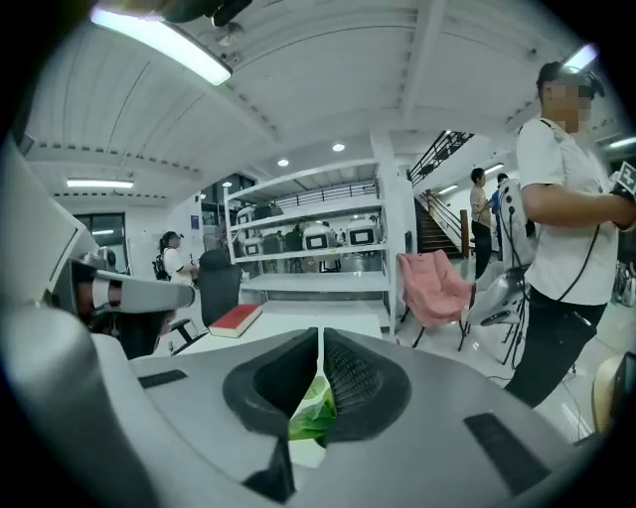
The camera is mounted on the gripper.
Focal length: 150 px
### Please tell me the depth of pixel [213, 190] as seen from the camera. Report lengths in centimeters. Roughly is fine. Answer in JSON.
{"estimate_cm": 488}

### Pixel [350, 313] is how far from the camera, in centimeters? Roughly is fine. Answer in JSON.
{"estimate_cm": 189}

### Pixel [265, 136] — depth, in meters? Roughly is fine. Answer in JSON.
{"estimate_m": 1.75}

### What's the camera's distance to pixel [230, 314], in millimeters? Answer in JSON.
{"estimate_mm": 709}

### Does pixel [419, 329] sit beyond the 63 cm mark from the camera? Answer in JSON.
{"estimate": true}

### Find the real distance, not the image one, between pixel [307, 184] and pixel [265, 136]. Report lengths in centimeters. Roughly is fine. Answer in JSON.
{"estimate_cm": 103}

